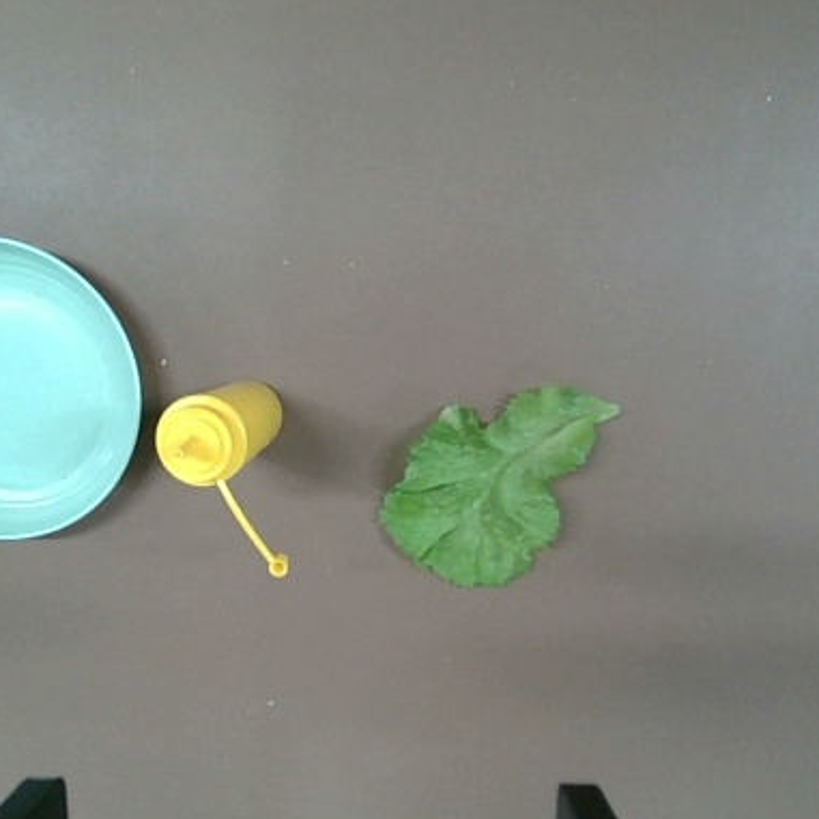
If a cover slid in from the right edge of the image, would the yellow squeeze bottle seen at column 209, row 433 be hidden before or after the green lettuce leaf?
A. before
B. after
=> B.
If the picture were gradually cropped from its right side, which of the green lettuce leaf or the yellow squeeze bottle seen at column 209, row 433 would survive longer?
A. the green lettuce leaf
B. the yellow squeeze bottle
=> B.
